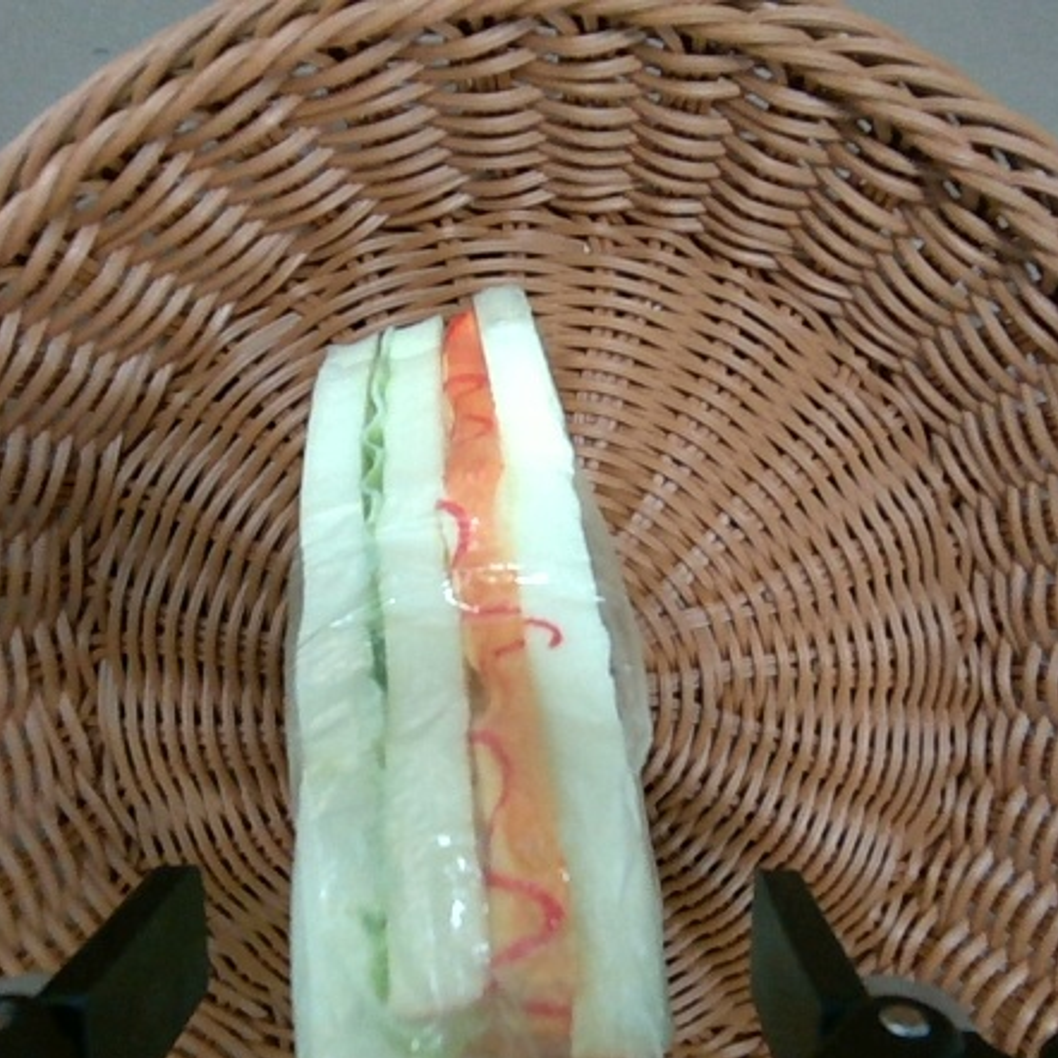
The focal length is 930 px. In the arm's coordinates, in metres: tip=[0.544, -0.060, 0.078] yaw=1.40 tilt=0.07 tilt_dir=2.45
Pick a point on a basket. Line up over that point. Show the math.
Basket: pixel (932, 549)
Going straight down, the gripper lands at: (485, 884)
Gap right in the image: about 0.106 m
Gap up in the image: about 0.054 m
Image right, in the arm's axes = (cos(yaw), sin(yaw)) = (cos(1.40), sin(1.40)) = (0.170, 0.985)
Image up, in the arm's axes = (-sin(yaw), cos(yaw)) = (-0.985, 0.170)
Move = gap right * image right + gap up * image up = 0.106 * (0.170, 0.985) + 0.054 * (-0.985, 0.170) = (-0.035, 0.114) m
Goal = tip + move = (0.544, -0.060) + (-0.035, 0.114) = (0.509, 0.054) m
Length of the move = sqrt((-0.035)^2 + 0.114^2) = 0.119 m
Already lined up (within 0.02 m)? 0.119 >= 0.02, so no
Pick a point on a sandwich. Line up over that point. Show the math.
Sandwich: pixel (470, 791)
Going straight down, the gripper lands at: (485, 884)
Gap right in the image: about -0.001 m
Gap up in the image: about 0.027 m
Image right, in the arm's axes = (cos(yaw), sin(yaw)) = (cos(1.40), sin(1.40)) = (0.170, 0.985)
Image up, in the arm's axes = (-sin(yaw), cos(yaw)) = (-0.985, 0.170)
Move = gap right * image right + gap up * image up = -0.001 * (0.170, 0.985) + 0.027 * (-0.985, 0.170) = (-0.027, 0.004) m
Goal = tip + move = (0.544, -0.060) + (-0.027, 0.004) = (0.517, -0.056) m
Length of the move = sqrt((-0.027)^2 + 0.004^2) = 0.027 m
Already lined up (within 0.02 m)? 0.027 >= 0.02, so no
